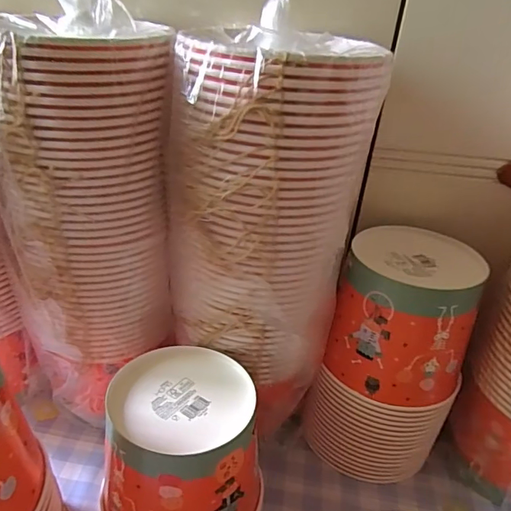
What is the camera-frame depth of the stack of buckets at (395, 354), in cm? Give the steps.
Edge pixels: (429, 230), (359, 479)
Real span parallel to the image plane: about 29.3 cm
Apparent span = sqrt((429 - 359)^2 + (479 - 230)^2) = 259 px
Focal length: about 460 px
Distance = focal length * real span / apparent span = 460 * 29.3 / 259 = 52.0 cm
